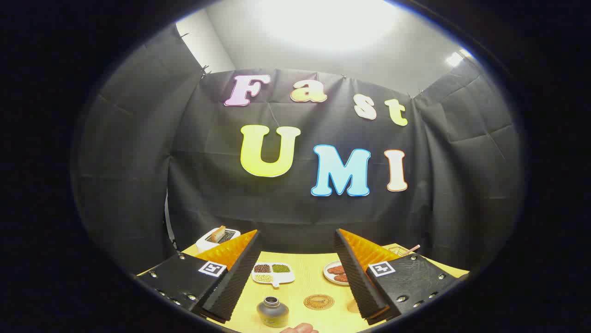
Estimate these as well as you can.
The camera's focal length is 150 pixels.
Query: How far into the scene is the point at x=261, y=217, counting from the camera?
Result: Roughly 69.4 centimeters.
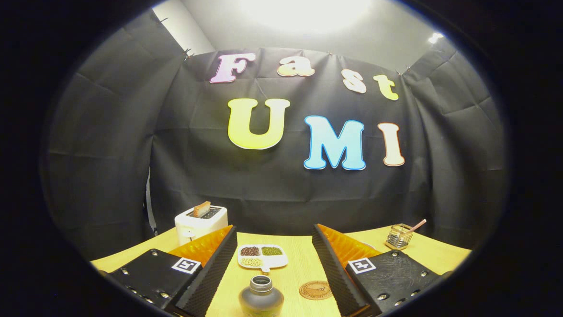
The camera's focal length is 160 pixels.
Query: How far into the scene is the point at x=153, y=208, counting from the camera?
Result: Roughly 63.9 centimeters.
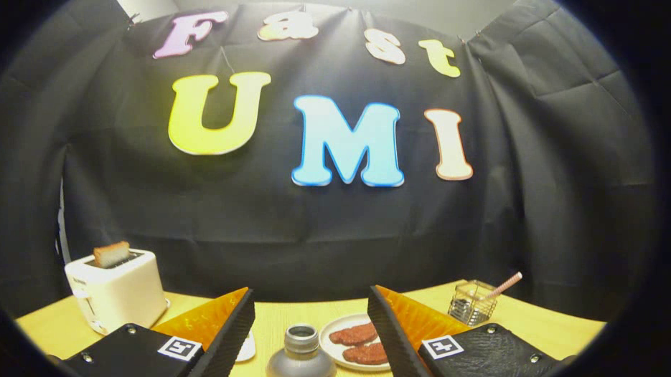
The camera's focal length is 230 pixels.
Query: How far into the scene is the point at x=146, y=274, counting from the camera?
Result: Roughly 30.2 centimeters.
